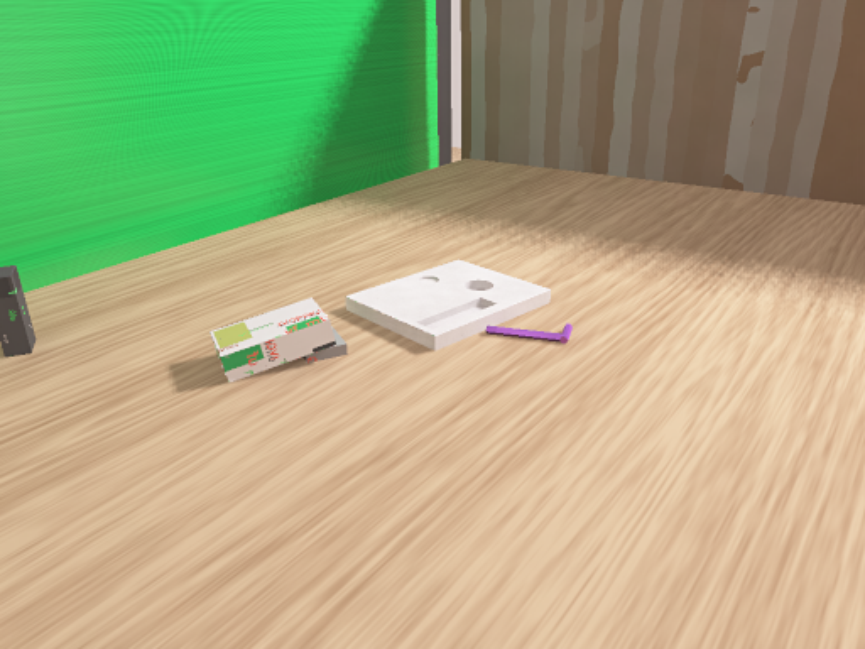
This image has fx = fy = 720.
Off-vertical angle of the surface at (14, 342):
0 degrees
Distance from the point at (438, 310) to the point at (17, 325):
38.8 centimetres
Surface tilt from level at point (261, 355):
90 degrees
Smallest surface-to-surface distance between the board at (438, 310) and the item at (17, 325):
29.8 centimetres
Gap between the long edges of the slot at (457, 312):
2.3 centimetres
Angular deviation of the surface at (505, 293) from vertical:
90 degrees
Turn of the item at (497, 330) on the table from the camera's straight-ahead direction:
72 degrees
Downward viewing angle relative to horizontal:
24 degrees
